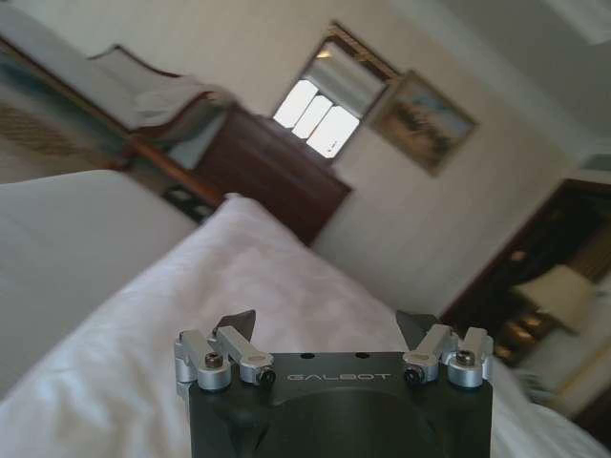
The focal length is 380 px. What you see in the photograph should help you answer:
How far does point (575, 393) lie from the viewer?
6.953ft

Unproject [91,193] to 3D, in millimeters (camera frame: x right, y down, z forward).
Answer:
(-682, -130, 1182)

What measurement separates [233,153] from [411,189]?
163.2 centimetres

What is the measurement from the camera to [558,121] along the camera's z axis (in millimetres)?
3267

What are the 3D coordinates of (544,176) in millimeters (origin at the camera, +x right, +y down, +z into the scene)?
(2165, -530, 3403)

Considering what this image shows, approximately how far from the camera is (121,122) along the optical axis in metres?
2.61

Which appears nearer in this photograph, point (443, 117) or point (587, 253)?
point (587, 253)

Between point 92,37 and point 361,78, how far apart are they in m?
2.27

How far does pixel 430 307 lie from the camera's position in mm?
3724

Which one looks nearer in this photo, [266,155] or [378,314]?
[378,314]

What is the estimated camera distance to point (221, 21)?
3081 mm

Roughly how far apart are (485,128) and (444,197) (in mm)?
688

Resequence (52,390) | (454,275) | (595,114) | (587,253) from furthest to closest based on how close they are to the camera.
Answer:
1. (454,275)
2. (595,114)
3. (587,253)
4. (52,390)

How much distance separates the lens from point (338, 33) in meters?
3.06

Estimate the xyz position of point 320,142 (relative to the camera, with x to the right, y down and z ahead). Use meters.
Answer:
(0.117, -0.805, 3.311)

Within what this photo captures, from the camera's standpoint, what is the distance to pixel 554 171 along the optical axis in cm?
339.3

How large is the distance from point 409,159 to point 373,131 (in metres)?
0.41

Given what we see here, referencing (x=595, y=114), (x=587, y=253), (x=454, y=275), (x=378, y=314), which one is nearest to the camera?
(x=378, y=314)

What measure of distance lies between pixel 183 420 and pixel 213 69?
3219 mm

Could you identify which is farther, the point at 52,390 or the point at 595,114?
the point at 595,114

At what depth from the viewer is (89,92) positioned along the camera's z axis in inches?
100.03

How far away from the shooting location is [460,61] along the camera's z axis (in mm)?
3170

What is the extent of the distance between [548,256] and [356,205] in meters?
1.72
